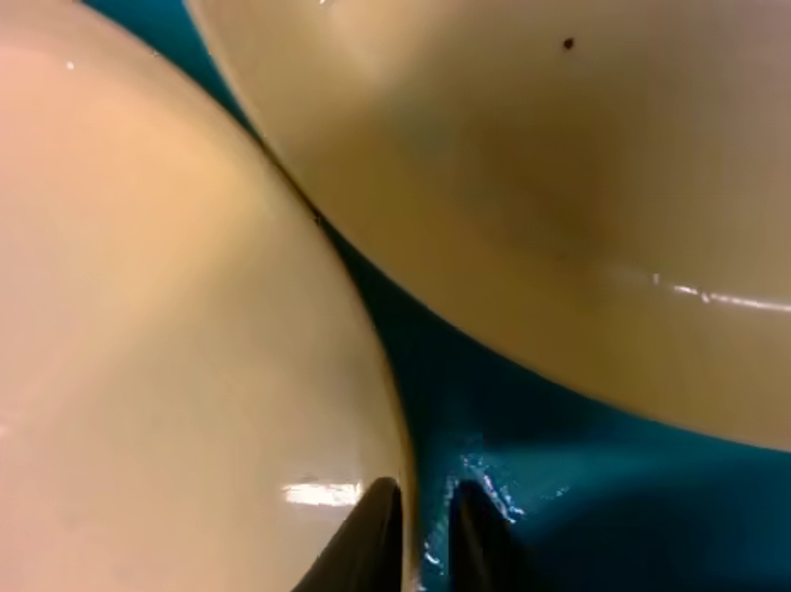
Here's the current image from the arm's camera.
**Question:** In this picture, how far from the camera is the plate at 105,343? A rough figure will do. Tell me briefly.
**Answer:** About 5 in from the camera.

**Question:** Within 1.9 in, is the end effector aimed at the plate at 105,343? True or false?
**Answer:** false

